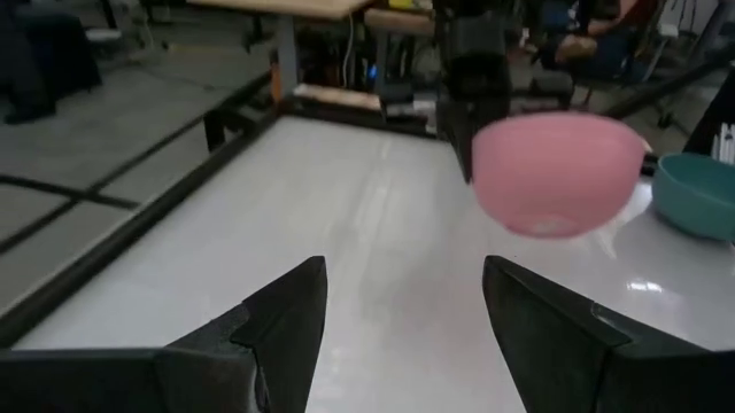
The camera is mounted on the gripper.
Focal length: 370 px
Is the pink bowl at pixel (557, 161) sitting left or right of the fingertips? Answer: right
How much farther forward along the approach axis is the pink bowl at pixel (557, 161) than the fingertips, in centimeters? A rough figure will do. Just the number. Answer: 18
